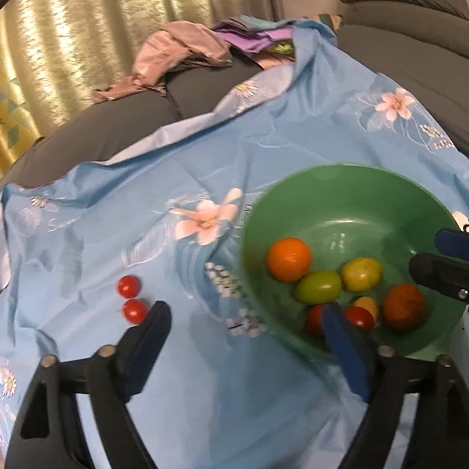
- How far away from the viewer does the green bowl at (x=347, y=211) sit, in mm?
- It's roughly 253 mm from the lens.
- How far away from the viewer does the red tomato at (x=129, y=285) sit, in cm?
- About 24.8 cm.
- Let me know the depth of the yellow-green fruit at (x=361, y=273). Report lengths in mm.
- Close to 191 mm.
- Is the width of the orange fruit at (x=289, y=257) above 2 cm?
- yes
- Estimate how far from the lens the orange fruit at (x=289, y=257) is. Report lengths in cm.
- The orange fruit at (x=289, y=257) sits about 21.1 cm away.
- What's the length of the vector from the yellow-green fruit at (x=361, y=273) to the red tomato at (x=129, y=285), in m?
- Straight line: 0.256 m.
